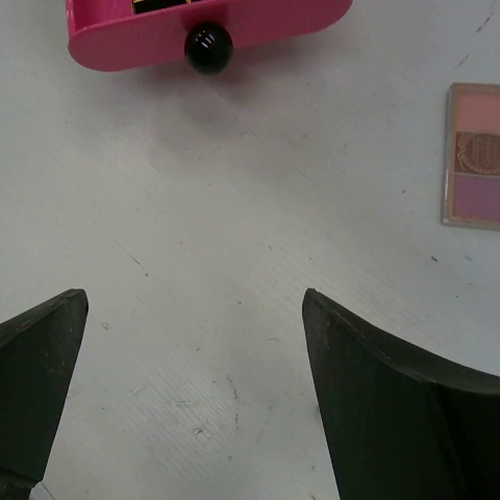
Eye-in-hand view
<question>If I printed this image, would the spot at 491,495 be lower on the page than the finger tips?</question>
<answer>yes</answer>
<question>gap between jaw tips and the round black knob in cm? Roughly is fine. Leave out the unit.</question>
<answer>17</answer>
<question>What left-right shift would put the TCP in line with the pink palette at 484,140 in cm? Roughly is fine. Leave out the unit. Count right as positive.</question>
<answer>+19</answer>
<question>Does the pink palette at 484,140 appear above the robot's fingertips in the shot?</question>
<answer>yes</answer>
